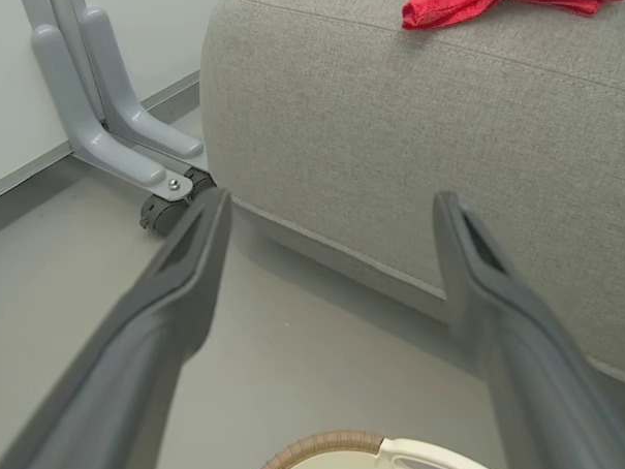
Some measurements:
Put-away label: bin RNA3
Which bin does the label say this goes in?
Bin RNA3

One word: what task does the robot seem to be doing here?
Tidying

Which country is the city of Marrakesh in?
Marrakesh is in Morocco.

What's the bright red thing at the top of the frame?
It looks like a piece of crumpled red cloth.

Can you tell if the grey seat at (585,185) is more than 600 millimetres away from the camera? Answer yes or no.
no

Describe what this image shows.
A close view past two grey gripper fingers of a grey floor, an upholstered piece of furniture with red cloth on top, a caster-wheeled stand at left, and the rim of a cream and tan container at the bottom.

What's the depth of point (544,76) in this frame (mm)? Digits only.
319

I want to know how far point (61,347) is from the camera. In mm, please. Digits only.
548

